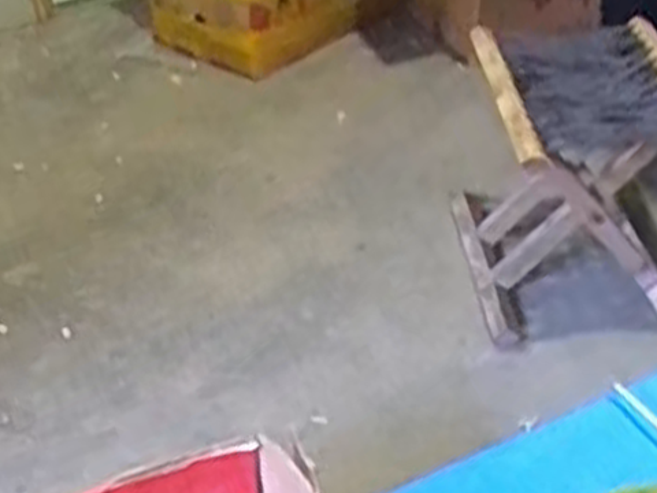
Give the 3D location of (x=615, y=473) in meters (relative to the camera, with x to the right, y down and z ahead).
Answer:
(0.127, 0.100, 0.477)

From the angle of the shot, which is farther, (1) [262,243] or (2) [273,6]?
(2) [273,6]

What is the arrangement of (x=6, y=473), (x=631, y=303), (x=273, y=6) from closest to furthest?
(x=6, y=473) → (x=631, y=303) → (x=273, y=6)

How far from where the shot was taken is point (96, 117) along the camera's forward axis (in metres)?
1.888

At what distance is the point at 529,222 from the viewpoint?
152.2cm

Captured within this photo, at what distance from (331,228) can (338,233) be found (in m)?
0.015

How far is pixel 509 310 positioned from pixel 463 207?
23.3 cm

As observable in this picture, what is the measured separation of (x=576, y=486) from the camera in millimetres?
473

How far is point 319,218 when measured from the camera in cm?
165.1

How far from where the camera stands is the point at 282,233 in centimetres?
161.6

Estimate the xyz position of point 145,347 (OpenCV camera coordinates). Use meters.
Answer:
(-0.249, 0.137, 1.448)

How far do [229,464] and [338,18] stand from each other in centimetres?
117.5

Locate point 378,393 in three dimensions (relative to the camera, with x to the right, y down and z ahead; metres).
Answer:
(0.065, 0.191, 1.389)

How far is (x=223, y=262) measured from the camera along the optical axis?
62.07 inches

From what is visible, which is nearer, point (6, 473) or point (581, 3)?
point (6, 473)

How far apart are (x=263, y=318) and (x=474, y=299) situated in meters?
0.293

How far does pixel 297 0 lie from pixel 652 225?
77.6cm

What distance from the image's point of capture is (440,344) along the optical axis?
1.427 m

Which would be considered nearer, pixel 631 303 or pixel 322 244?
pixel 631 303

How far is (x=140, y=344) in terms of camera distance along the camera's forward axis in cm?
144.9

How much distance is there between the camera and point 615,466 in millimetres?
480

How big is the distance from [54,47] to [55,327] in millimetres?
753

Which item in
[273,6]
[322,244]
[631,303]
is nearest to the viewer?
[631,303]
